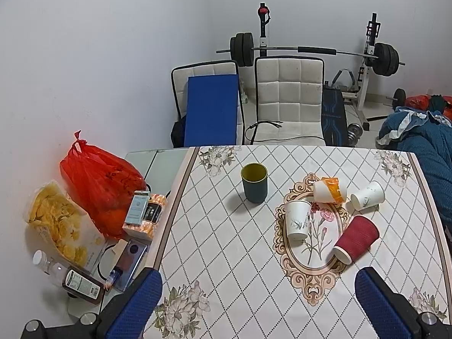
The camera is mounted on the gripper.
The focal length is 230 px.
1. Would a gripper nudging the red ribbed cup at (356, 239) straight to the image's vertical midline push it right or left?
left
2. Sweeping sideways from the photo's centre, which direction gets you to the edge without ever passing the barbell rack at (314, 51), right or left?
left
